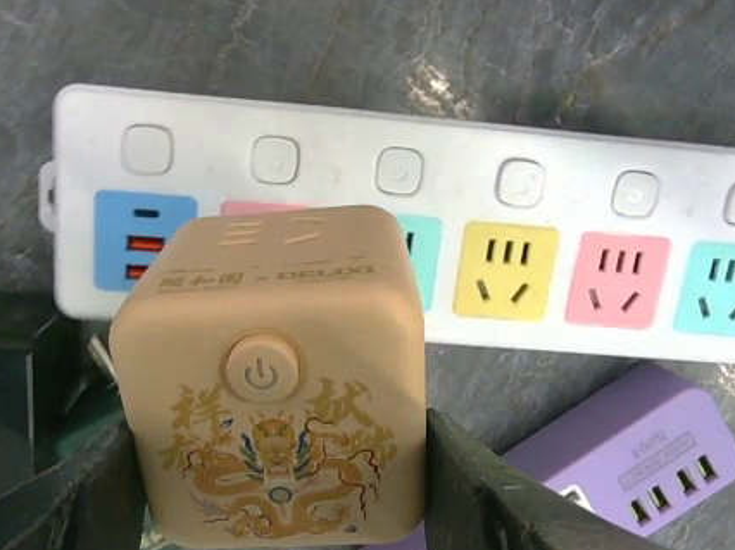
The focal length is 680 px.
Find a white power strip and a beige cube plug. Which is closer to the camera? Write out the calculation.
White power strip: pixel (552, 240), depth ≈ 23.6 cm
Beige cube plug: pixel (270, 335), depth ≈ 11.6 cm
Depths: 11.6 < 23.6
Closer: beige cube plug
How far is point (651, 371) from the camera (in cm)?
27.6
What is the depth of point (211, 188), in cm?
22.5
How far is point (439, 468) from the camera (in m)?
0.115
